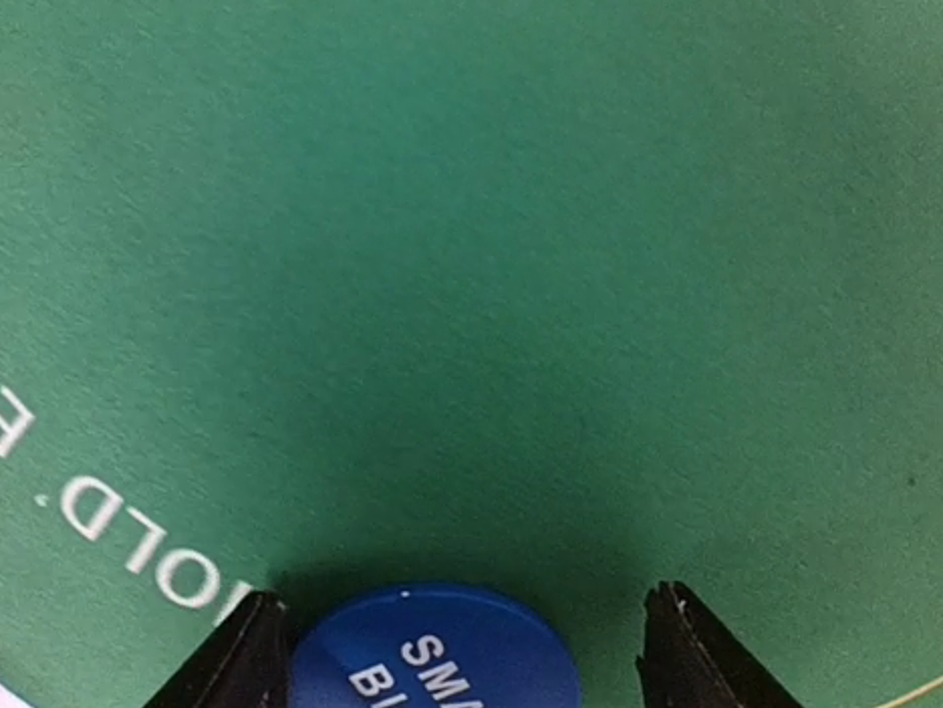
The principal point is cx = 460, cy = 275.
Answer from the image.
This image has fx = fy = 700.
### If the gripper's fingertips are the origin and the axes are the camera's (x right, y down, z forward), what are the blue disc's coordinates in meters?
(-0.006, 0.006, -0.004)

